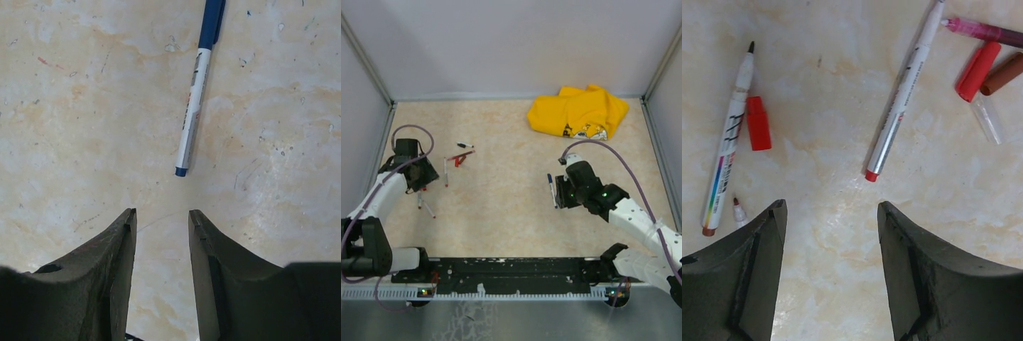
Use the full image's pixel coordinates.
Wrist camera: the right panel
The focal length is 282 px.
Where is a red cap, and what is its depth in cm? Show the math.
Location: (759, 123)
Endpoints: (754, 96), (761, 150)
Span in pixels = √((761 − 754)² + (150 − 96)²) = 54 px
Physical span ≈ 3.4 cm
Depth = focal length × physical span / span in pixels = 282 × 3.4 / 54 = 17.8 cm
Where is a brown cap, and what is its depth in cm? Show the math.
Location: (1007, 73)
Endpoints: (1000, 63), (1011, 80)
Span in pixels = √((1011 − 1000)² + (80 − 63)²) = 20 px
Physical span ≈ 1.4 cm
Depth = focal length × physical span / span in pixels = 282 × 1.4 / 20 = 19.7 cm
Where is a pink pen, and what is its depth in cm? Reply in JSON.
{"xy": [1007, 32], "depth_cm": 19.2}
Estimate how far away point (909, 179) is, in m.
0.23
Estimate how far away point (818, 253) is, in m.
0.23
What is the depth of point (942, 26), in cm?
18.9
